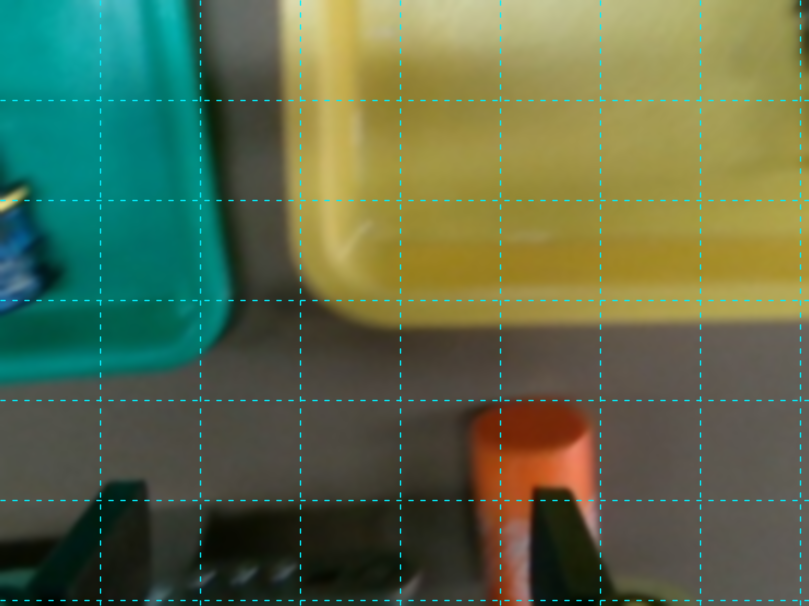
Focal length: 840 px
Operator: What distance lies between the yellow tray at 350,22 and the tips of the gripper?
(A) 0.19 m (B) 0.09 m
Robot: A
